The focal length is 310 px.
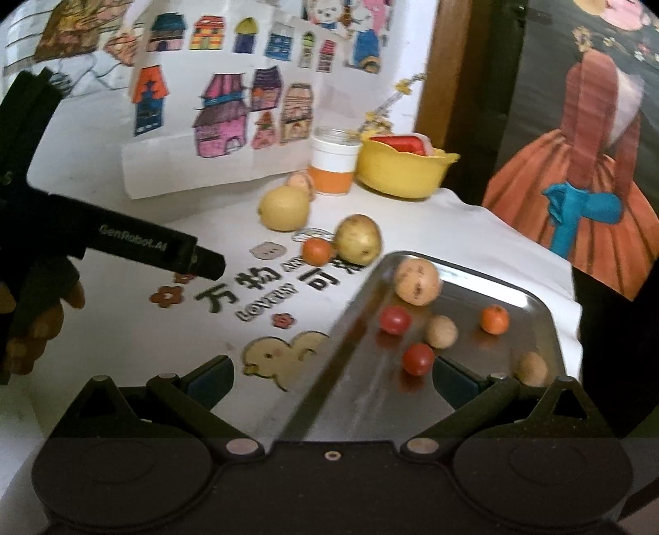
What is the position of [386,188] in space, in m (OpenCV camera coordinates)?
(0.095, -0.170, 0.526)

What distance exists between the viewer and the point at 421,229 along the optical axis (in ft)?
1.479

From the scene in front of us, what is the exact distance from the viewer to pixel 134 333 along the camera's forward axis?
199 millimetres

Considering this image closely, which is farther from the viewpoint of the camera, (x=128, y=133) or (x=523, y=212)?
(x=523, y=212)

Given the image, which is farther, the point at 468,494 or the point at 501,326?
the point at 501,326

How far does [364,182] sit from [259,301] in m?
0.379

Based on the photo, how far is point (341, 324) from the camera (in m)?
0.234

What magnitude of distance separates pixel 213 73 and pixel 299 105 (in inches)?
6.66

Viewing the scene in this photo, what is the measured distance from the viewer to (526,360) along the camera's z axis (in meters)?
0.205

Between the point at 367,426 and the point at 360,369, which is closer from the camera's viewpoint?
the point at 367,426

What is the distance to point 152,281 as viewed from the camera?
25.2cm

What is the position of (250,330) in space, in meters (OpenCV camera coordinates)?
(-0.063, 0.036, 0.228)

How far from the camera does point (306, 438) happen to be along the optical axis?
164mm

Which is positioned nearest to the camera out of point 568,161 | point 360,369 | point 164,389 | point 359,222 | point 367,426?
point 164,389

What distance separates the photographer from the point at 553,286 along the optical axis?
14.97 inches

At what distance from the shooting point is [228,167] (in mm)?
369

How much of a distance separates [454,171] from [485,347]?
68.6 centimetres

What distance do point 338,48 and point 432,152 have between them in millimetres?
246

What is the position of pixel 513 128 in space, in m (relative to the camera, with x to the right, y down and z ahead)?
(0.485, -0.419, 0.646)

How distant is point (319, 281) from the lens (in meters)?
0.296

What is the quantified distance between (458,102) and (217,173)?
547 mm

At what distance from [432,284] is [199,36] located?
14.49 inches

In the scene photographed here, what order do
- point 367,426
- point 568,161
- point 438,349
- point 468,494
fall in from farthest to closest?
point 568,161
point 438,349
point 367,426
point 468,494
